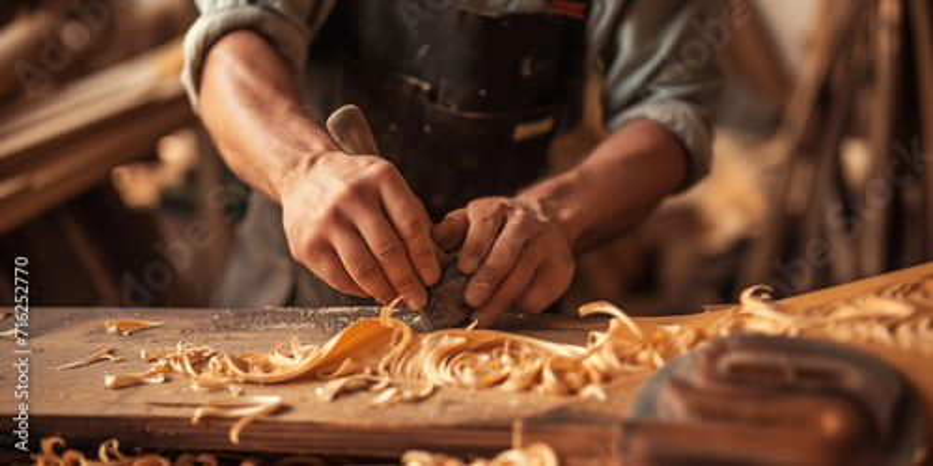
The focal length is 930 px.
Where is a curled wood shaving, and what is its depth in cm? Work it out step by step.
Pixel: (239, 411)
Edges: (191, 420), (280, 403)
Apparent size = √((280 − 191)² + (420 − 403)²) = 91 px
Real size ≈ 6.0 cm
Distance from the camera = focal length × real size ÷ apparent size = 930 × 6.0 ÷ 91 = 61.3 cm
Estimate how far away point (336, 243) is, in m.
0.69
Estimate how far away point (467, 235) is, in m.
0.72
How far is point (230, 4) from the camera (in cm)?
83.5
